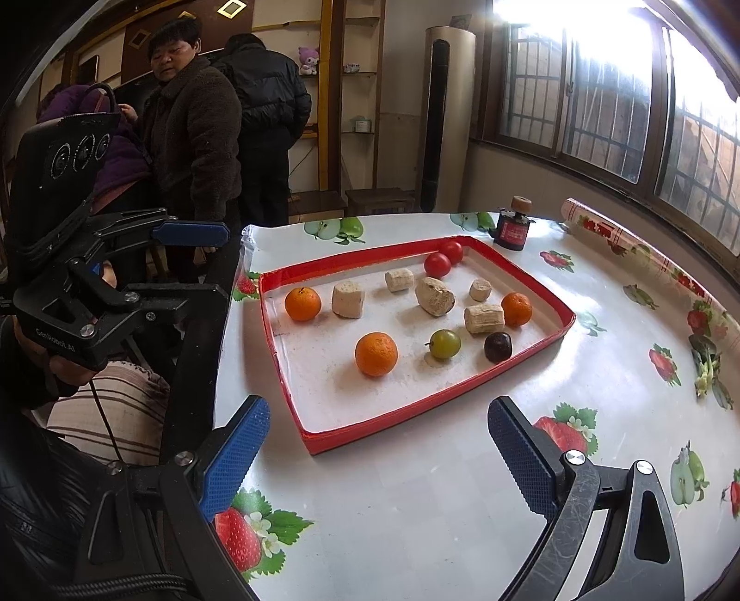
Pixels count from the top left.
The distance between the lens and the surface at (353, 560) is 4.8 in.
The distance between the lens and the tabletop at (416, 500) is 6.1 in.
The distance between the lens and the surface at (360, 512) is 5.8 in.
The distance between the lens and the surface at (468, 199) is 81.1 in.
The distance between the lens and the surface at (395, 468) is 6.8 in.
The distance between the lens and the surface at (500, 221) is 17.3 in.
